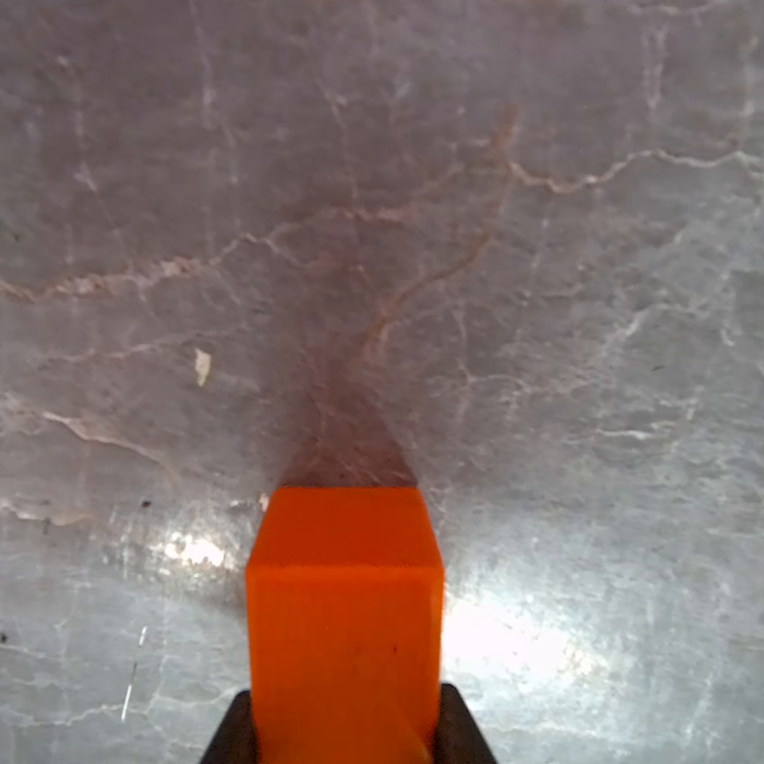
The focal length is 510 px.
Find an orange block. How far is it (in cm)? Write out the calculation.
Pixel: (346, 569)
Edge pixels: (251, 684), (437, 684)
Apparent size = 437 - 251 = 186 px
Physical size ≈ 2.9 cm
Distance from the camera = focal length * physical size / apparent size = 510 * 2.9 / 186 = 8.0 cm
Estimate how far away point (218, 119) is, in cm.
8.5
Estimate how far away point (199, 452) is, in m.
0.101
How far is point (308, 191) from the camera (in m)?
0.087
